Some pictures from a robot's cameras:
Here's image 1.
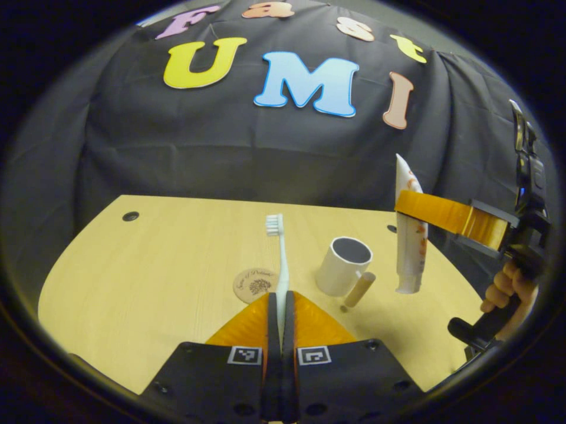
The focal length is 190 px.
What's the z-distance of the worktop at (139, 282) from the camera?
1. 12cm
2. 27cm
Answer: 2
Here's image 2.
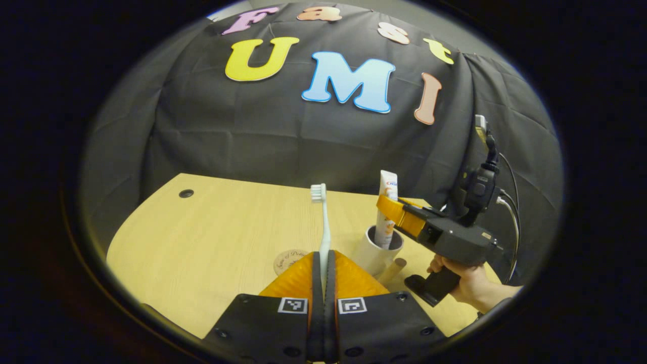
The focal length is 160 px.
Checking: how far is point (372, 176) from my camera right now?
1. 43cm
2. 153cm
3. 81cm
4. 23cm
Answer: 3
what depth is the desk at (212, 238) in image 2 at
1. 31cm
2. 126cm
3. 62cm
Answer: 1
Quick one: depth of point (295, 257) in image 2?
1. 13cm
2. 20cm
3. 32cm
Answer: 3
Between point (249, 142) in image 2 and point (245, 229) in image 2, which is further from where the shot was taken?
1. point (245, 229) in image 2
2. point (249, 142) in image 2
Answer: 2
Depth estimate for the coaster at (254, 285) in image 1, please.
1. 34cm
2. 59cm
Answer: 1
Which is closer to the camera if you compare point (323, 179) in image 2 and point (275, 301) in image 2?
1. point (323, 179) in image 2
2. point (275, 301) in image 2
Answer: 2
